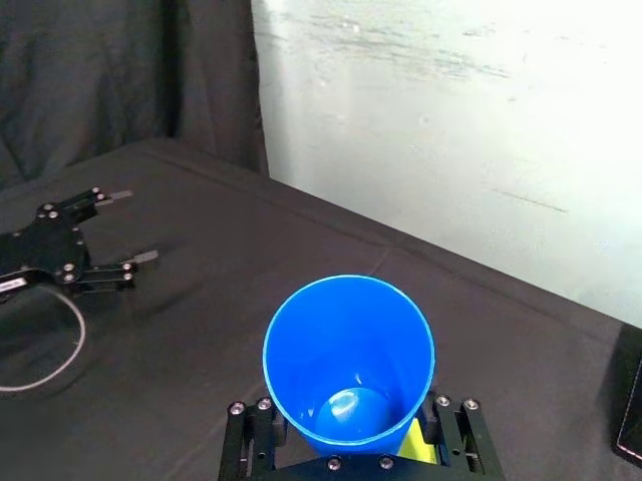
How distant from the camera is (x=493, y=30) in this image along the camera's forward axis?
1.892 feet

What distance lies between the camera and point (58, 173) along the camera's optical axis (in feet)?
2.297

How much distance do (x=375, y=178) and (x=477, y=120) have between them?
0.862 feet

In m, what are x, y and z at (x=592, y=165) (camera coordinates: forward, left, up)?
(0.578, -0.395, 0.120)

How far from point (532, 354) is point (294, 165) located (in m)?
0.774

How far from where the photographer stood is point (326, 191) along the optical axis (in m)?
0.996

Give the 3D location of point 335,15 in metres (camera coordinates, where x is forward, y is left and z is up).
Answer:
(0.735, -0.020, 0.435)

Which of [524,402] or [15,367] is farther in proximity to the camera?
[15,367]

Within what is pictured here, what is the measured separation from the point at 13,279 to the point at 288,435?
25.0cm

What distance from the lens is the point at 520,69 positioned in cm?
57.8

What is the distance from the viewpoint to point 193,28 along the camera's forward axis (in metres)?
0.759

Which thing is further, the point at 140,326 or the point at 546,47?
the point at 546,47

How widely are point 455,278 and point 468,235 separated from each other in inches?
13.97

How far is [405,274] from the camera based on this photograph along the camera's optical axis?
1.530 feet

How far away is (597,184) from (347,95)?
47.7cm

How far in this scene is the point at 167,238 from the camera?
53.6 cm

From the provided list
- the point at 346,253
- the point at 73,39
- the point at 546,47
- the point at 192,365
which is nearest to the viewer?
the point at 192,365

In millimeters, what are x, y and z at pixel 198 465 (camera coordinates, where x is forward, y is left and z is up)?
(305, 98, -170)

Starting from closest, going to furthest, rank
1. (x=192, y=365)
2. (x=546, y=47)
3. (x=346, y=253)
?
(x=192, y=365) → (x=346, y=253) → (x=546, y=47)

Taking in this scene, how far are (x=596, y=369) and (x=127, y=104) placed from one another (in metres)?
0.829

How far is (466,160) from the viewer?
0.707 meters

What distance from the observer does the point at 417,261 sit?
1.586 feet
